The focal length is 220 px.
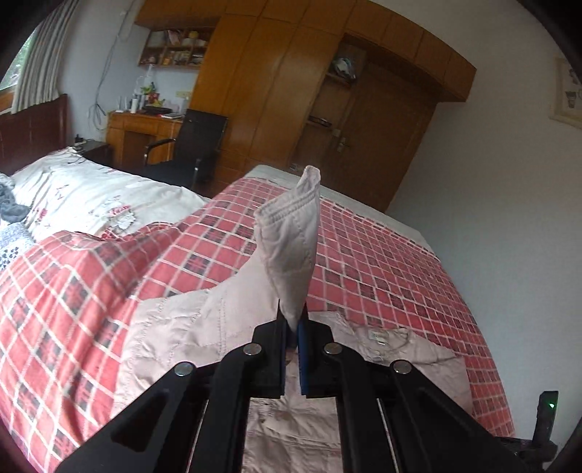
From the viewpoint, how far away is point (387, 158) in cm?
236.0

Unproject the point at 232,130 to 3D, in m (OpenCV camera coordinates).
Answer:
(-0.534, -1.085, 1.796)

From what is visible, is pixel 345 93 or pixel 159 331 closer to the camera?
pixel 159 331

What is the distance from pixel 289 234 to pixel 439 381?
0.489 m

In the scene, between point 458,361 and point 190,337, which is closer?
point 190,337

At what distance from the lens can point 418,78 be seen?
1.691 metres

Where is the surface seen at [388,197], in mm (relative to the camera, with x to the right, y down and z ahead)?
(1251, -658, 2625)

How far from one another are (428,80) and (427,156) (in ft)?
3.121

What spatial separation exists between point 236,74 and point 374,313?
212.3cm

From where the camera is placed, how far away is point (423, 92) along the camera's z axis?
185.7cm

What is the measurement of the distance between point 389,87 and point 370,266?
2.483m

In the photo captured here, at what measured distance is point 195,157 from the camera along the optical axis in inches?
70.07

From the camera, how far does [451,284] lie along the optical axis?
776mm

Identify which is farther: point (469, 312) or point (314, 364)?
point (469, 312)

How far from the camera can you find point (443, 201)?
1.576m

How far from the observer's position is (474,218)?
3.821 ft

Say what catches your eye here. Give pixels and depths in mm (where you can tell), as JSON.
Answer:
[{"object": "wooden wardrobe", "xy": [309, 109], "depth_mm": 1692}, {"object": "white wall", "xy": [509, 182]}, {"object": "white floral bedsheet", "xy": [84, 197]}]

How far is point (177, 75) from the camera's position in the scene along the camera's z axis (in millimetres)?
1967
